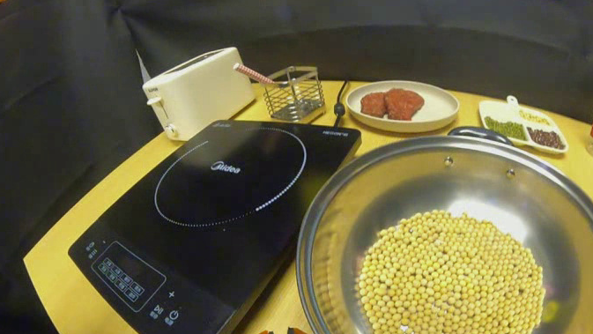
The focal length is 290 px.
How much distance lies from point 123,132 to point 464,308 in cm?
108.4

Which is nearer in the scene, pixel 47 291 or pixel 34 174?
pixel 47 291

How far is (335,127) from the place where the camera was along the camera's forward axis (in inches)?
14.61

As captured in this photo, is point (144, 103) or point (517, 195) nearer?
point (517, 195)

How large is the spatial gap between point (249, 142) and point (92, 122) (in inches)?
33.94

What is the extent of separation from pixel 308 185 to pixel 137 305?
0.644 ft

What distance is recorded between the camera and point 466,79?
52.0cm

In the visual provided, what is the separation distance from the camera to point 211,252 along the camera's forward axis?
0.214 m

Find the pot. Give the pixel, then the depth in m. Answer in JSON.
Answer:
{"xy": [458, 272], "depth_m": 0.195}

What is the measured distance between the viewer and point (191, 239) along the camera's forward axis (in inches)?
9.07

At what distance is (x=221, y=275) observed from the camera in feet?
0.636

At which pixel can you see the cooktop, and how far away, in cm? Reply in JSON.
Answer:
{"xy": [220, 219], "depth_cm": 24.8}

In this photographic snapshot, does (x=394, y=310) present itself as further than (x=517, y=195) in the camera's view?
No

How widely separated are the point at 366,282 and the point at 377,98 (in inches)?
16.12

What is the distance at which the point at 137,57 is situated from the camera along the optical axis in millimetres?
740

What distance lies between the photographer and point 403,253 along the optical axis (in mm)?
222

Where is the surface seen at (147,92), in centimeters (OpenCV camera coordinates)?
(-28.4, -18.1, 49.0)

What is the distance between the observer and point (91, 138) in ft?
2.953

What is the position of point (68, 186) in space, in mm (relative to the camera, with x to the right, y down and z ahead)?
(-892, 38, 857)
